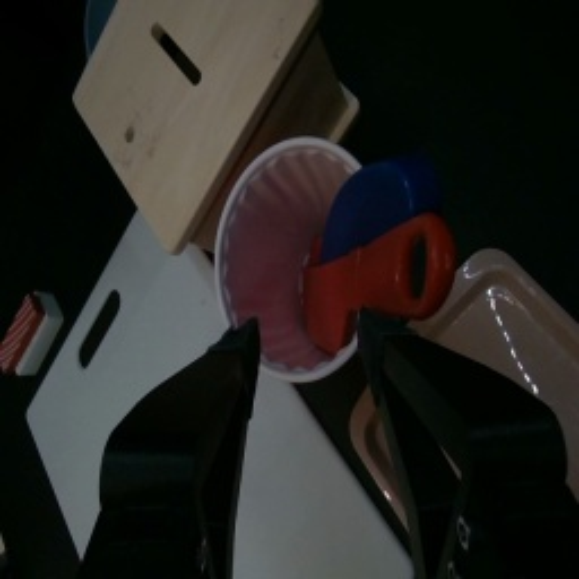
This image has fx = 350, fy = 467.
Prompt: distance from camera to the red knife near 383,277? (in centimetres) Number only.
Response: 12.0

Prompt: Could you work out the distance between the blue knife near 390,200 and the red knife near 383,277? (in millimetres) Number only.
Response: 21

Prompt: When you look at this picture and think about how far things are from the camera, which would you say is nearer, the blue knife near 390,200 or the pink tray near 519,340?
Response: blue knife

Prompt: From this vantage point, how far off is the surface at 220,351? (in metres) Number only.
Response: 0.112

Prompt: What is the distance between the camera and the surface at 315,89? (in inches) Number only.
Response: 9.9

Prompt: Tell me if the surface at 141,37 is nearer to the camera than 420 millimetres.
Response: Yep.

